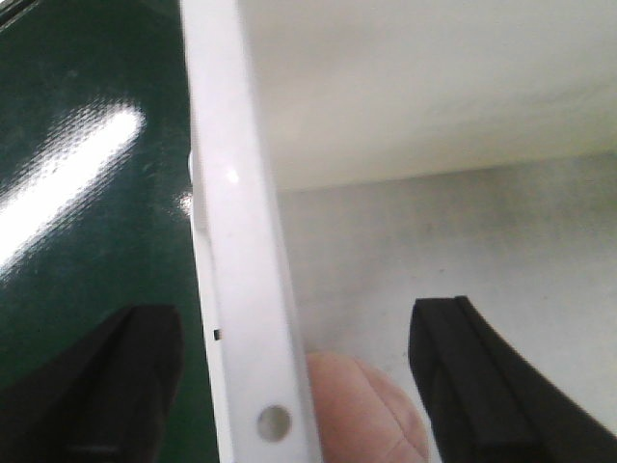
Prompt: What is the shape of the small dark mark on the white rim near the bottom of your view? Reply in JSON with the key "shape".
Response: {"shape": "round"}

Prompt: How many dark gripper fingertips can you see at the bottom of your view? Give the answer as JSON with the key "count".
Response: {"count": 2}

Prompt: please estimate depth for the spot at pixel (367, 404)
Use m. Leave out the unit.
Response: 0.252

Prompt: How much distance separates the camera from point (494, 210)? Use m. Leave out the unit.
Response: 0.371

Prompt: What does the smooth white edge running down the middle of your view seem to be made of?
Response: It seems to be made of glossy white plastic.

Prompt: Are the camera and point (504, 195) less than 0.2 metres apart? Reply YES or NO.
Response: NO.

